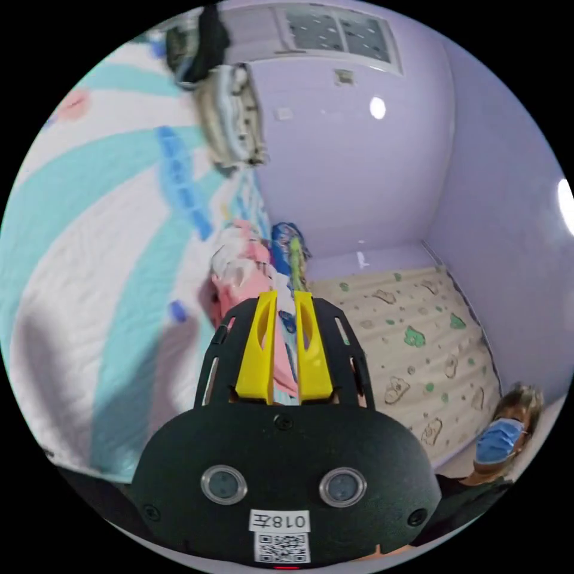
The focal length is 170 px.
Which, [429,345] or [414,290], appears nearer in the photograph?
[429,345]

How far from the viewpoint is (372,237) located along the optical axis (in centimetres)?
243.0

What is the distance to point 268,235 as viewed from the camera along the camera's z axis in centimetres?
180.5

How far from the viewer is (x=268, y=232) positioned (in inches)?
70.35

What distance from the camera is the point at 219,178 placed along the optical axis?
0.553m

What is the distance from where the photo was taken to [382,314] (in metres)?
1.856

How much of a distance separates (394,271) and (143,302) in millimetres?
2700

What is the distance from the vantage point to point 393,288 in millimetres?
2037

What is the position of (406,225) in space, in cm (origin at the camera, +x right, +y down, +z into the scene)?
(194.9, -111.2, 226.9)

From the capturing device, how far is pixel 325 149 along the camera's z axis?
4.560 feet

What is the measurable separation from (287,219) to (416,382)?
247.5 cm

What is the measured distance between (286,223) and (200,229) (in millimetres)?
1834

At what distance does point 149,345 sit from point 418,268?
9.874ft

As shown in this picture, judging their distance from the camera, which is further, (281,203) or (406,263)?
(406,263)

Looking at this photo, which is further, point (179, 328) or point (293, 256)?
point (293, 256)

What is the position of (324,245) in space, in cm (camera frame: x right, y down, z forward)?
(53.7, -71.1, 247.9)

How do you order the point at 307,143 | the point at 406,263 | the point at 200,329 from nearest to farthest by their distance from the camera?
the point at 200,329 < the point at 307,143 < the point at 406,263

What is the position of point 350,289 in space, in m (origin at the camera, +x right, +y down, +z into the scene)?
(0.808, -0.039, 2.147)

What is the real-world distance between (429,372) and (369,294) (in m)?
1.227

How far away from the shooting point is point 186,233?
12.78 inches

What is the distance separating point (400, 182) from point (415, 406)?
8.996 feet

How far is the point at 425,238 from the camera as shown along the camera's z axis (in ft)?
8.125

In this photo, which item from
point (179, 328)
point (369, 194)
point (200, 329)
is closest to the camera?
point (179, 328)
